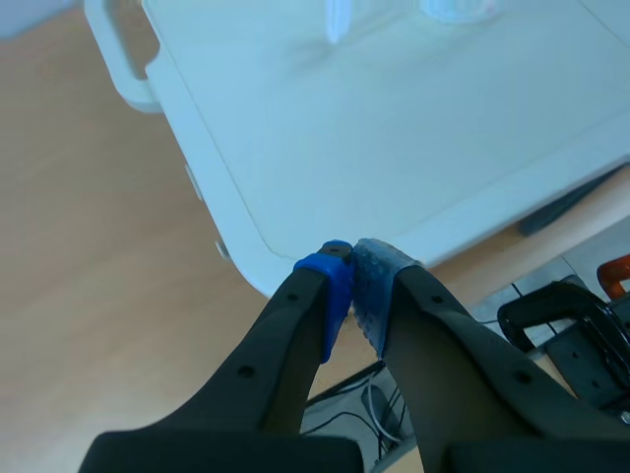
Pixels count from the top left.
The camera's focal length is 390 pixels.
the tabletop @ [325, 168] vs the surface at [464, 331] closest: surface at [464, 331]
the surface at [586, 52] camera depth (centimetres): 24
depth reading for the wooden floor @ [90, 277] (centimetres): 48
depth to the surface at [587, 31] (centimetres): 24
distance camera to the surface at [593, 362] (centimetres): 37
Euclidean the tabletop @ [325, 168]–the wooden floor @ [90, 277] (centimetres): 39
